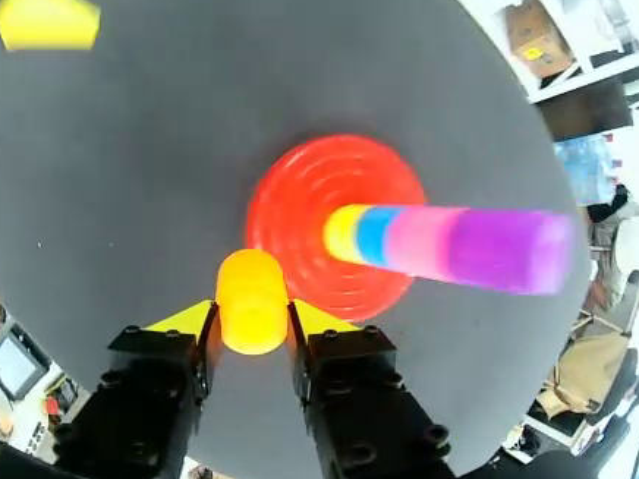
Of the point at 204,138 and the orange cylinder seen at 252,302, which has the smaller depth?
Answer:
the orange cylinder seen at 252,302
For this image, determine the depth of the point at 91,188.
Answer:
about 21.1 centimetres
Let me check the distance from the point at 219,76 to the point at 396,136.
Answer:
about 18.4 centimetres
